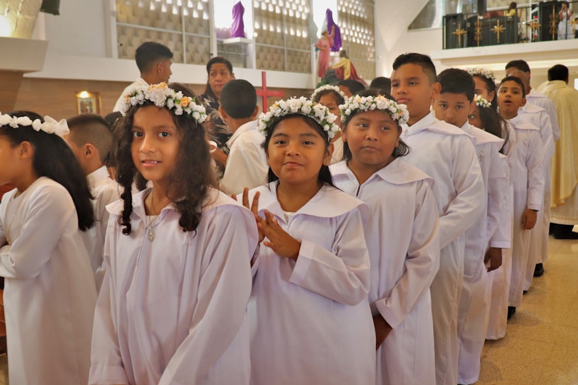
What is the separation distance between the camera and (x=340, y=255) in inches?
84.9

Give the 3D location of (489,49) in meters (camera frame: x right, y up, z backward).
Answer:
(5.27, 3.76, -15.23)

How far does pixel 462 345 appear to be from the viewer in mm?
3572

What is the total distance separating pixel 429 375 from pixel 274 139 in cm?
130

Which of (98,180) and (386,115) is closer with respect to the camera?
(386,115)

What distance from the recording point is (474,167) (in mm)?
3156

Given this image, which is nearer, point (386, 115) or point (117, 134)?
point (117, 134)

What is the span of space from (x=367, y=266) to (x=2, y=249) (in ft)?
5.49

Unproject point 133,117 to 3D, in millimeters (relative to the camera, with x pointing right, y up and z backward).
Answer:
(-535, 258, -2032)

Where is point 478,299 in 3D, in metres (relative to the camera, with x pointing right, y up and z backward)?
(1.15, -0.65, -3.54)

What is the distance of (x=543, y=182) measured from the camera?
488 centimetres

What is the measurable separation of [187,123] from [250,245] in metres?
0.48

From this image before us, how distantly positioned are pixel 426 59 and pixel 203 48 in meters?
10.2

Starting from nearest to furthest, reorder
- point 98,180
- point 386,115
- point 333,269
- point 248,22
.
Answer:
point 333,269, point 386,115, point 98,180, point 248,22

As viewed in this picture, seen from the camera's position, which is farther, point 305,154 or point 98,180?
point 98,180

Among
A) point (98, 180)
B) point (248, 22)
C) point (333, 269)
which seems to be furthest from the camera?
point (248, 22)

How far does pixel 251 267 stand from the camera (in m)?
2.19

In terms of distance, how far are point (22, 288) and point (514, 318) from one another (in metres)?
3.80

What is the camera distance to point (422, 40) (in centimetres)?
1979

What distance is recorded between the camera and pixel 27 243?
253 centimetres

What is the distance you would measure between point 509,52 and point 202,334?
1477 cm

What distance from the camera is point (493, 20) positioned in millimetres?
15501

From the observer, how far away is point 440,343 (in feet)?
10.2
